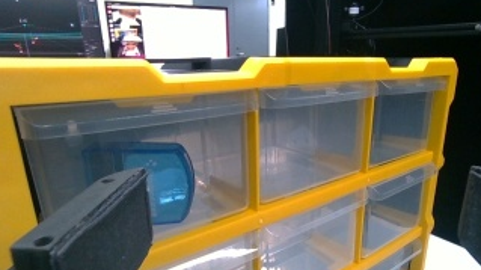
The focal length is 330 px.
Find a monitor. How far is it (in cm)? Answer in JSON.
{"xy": [159, 32], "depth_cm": 154.9}
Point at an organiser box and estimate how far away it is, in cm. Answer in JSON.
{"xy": [311, 115], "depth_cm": 24.2}
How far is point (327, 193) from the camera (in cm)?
26.5
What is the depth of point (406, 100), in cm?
32.1
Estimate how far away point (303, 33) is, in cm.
138.0
